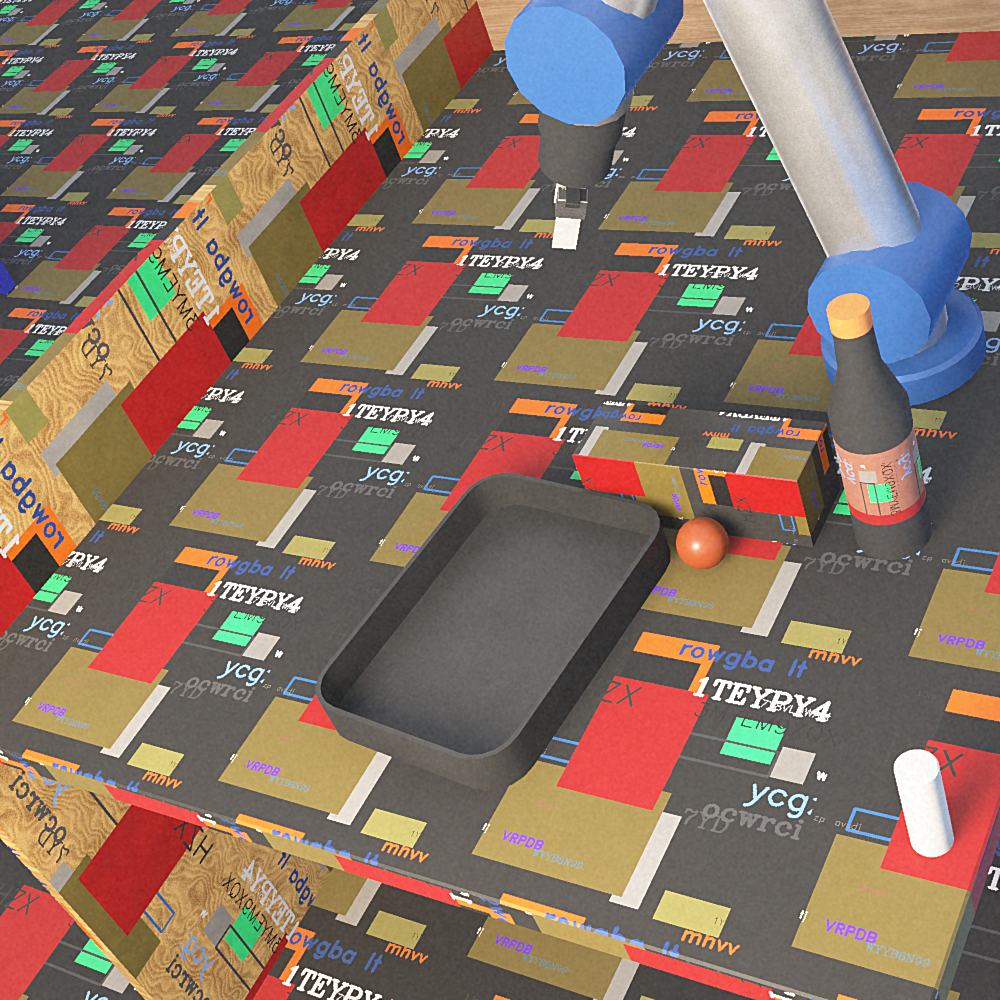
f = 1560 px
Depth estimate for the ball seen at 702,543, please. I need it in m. ~1.25 m
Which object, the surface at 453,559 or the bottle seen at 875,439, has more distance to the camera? the surface at 453,559
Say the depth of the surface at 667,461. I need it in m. ~1.28 m
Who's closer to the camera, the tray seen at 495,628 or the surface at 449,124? the tray seen at 495,628
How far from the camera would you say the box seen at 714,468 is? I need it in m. ~1.25 m
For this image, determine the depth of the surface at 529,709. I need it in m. ~1.23 m
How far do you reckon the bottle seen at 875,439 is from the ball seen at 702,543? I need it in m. ~0.18 m
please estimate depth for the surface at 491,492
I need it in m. ~1.40 m
